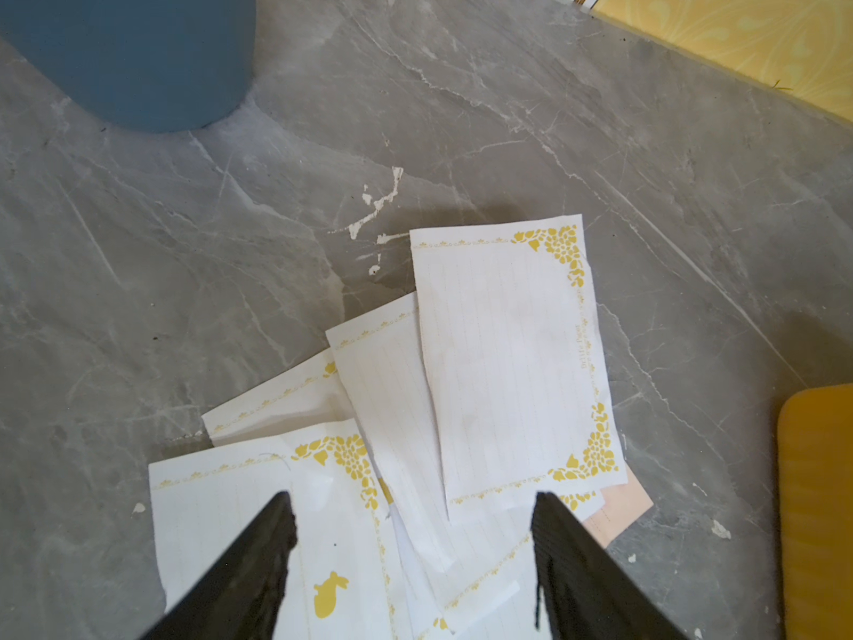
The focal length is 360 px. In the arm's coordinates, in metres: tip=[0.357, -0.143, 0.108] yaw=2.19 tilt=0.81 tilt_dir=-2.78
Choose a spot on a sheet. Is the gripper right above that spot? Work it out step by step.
Sheet: pixel (468, 554)
Spot straight below the gripper: (363, 474)
Gap right in the picture ≈ 0.052 m
Gap up in the picture ≈ -0.035 m
Picture right, in the arm's axes = (cos(yaw), sin(yaw)) = (cos(2.19), sin(2.19)) = (-0.580, 0.814)
Picture up, in the arm's axes = (-sin(yaw), cos(yaw)) = (-0.814, -0.580)
Move = gap right × picture right + gap up × picture up = 0.052 × (-0.580, 0.814) + (-0.035) × (-0.814, -0.580) = (-0.002, 0.063) m
Target = tip + move = (0.357, -0.143) + (-0.002, 0.063) = (0.355, -0.080) m
Length of the move = √((-0.002)² + 0.063²) = 0.063 m
Lined up (within 0.02 m)? 0.063 ≥ 0.02, so no
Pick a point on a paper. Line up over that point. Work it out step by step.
Paper: pixel (514, 358)
Spot straight below the gripper: (363, 474)
Gap right in the picture ≈ 0.082 m
Gap up in the picture ≈ 0.056 m
Picture right, in the arm's axes = (cos(yaw), sin(yaw)) = (cos(2.19), sin(2.19)) = (-0.580, 0.814)
Picture up, in the arm's axes = (-sin(yaw), cos(yaw)) = (-0.814, -0.580)
Move = gap right × picture right + gap up × picture up = 0.082 × (-0.580, 0.814) + 0.056 × (-0.814, -0.580) = (-0.093, 0.034) m
Target = tip + move = (0.357, -0.143) + (-0.093, 0.034) = (0.264, -0.109) m
Length of the move = √((-0.093)² + 0.034²) = 0.099 m
Lined up to begin with (within 0.02 m)? 0.099 ≥ 0.02, so no
